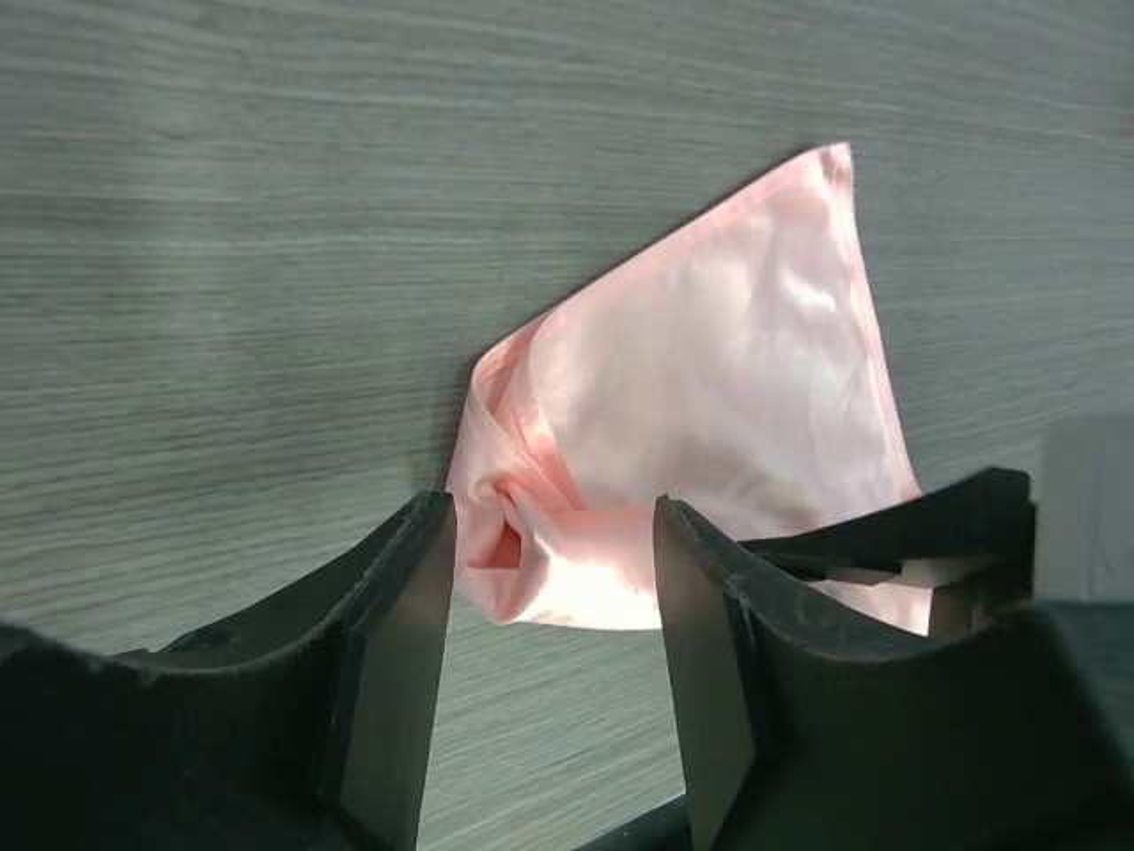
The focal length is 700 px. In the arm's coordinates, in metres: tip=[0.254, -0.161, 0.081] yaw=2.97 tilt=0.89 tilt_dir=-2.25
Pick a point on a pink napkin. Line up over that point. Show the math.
Pink napkin: pixel (711, 376)
Going straight down, the gripper lands at: (433, 464)
Error right in the picture ≈ 0.108 m
Error up in the picture ≈ 0.023 m
Picture right, in the arm's axes = (cos(yaw), sin(yaw)) = (cos(2.97), sin(2.97)) = (-0.985, 0.171)
Picture up, in the arm's axes = (-sin(yaw), cos(yaw)) = (-0.171, -0.985)
Move = error right × picture right + error up × picture up = 0.108 × (-0.985, 0.171) + 0.023 × (-0.171, -0.985) = (-0.110, -0.004) m
Goal = tip + move = (0.254, -0.161) + (-0.110, -0.004) = (0.144, -0.165) m
Distance to move = √((-0.110)² + (-0.004)²) = 0.110 m
Lined up to begin with (within 0.02 m)? 0.110 ≥ 0.02, so no
